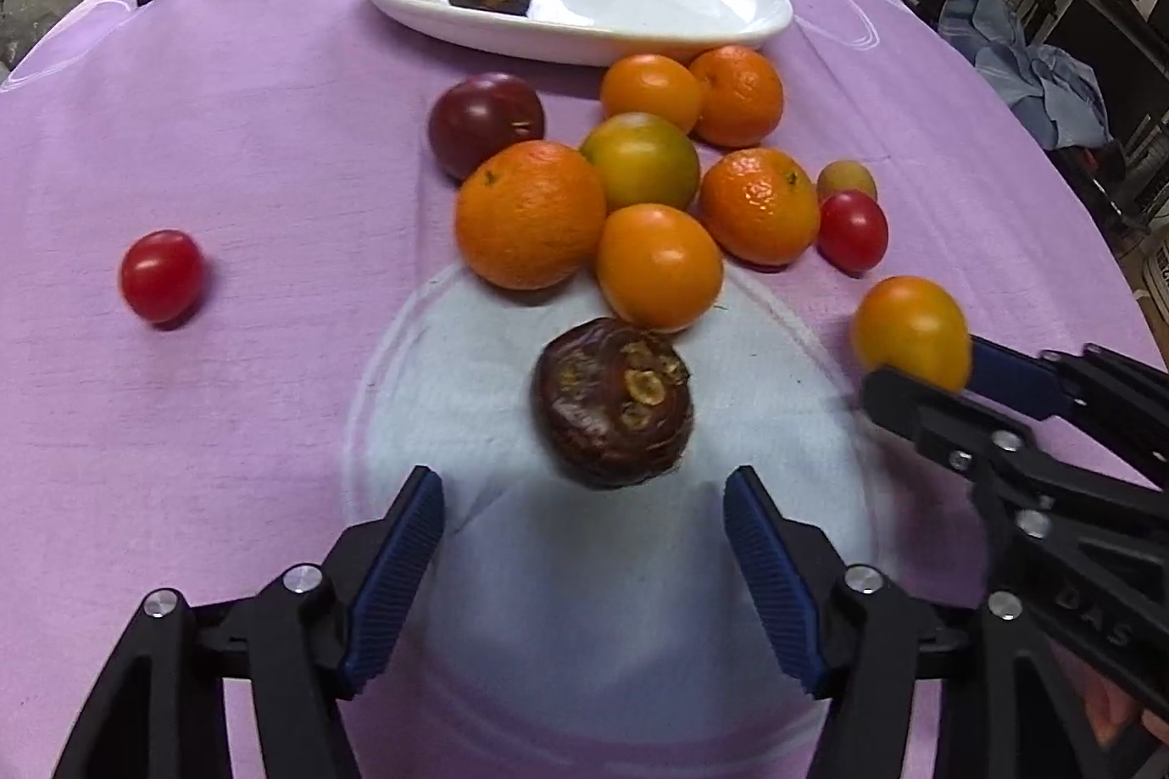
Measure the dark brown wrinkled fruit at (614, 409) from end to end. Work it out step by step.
Actual span ≈ 4.1 cm
Opposite edges: (599, 317), (627, 486)
Span in the image = √((627 - 599)² + (486 - 317)²) = 171 px
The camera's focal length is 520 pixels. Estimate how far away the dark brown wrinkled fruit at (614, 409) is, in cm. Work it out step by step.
Depth = focal length · actual span / span in the image = 520 · 4.1 / 171 = 12.5 cm
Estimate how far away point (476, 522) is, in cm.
12.0
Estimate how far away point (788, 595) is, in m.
0.076
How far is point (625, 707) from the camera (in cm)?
10.1
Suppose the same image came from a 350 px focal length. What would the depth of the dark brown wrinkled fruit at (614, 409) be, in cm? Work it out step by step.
Depth = focal length · actual span / span in the image = 350 · 4.1 / 171 = 8.4 cm
